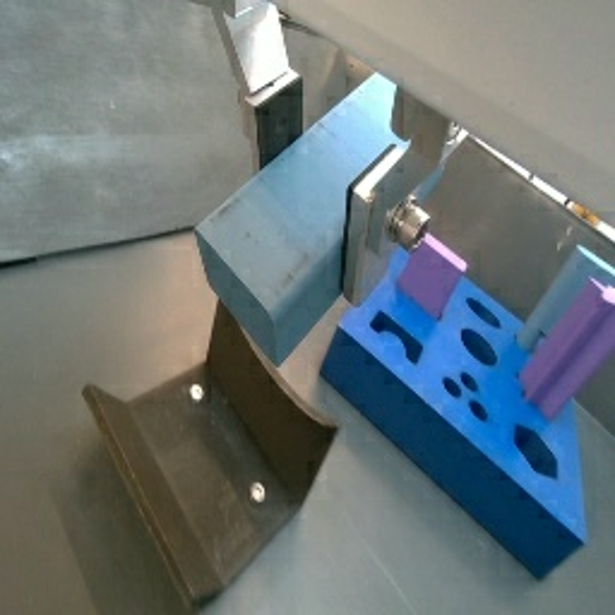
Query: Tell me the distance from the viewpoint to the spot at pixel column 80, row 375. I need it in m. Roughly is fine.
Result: Close to 0.28 metres.
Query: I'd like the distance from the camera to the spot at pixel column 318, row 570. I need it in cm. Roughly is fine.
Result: Estimated at 25 centimetres.
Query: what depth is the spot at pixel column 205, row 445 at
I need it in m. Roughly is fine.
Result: The depth is 0.27 metres.
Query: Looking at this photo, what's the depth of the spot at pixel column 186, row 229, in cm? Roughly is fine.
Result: Maybe 43 centimetres.
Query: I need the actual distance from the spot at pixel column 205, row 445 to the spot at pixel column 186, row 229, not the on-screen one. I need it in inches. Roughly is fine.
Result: approx 9 inches
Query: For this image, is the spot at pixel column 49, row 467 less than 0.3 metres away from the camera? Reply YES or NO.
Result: YES
